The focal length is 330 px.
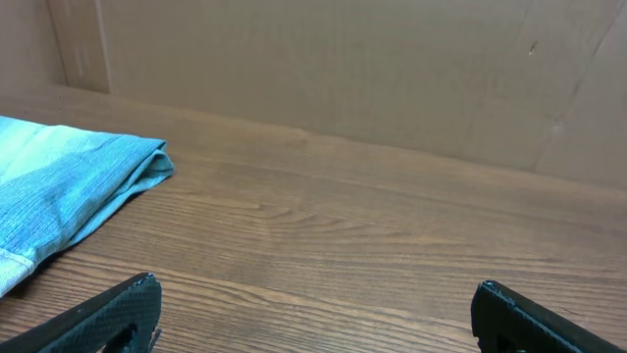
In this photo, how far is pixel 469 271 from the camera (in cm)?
35.4

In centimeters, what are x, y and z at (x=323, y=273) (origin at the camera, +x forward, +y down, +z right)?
(32.2, 9.5, 1.0)

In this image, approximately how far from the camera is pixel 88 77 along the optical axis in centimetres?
62.5

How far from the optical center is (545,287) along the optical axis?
0.349m

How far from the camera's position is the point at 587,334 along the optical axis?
0.205 feet

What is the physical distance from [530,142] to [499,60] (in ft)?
0.552

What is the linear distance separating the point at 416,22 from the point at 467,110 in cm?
17.7

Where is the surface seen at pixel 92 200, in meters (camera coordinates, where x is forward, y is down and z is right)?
(0.314, 0.023, -0.209)

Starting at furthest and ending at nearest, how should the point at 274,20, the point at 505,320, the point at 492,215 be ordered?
the point at 274,20 > the point at 492,215 > the point at 505,320

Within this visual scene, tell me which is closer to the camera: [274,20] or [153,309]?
[153,309]

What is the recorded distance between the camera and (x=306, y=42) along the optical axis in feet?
1.798

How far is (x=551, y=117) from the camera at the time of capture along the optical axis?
56.6cm

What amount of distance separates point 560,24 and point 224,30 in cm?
53.2

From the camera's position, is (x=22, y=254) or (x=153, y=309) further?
(x=22, y=254)

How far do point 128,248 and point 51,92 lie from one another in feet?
1.559

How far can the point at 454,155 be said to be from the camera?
620mm

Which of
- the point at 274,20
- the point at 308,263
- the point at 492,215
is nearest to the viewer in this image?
the point at 308,263

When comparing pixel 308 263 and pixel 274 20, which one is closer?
pixel 308 263

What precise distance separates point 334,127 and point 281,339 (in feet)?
1.397

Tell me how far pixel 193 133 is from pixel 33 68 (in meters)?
0.332

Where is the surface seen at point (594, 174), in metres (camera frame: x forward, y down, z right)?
(0.608, -0.003, 0.531)

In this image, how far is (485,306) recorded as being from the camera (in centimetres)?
8.8

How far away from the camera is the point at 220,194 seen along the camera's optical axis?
40.9cm
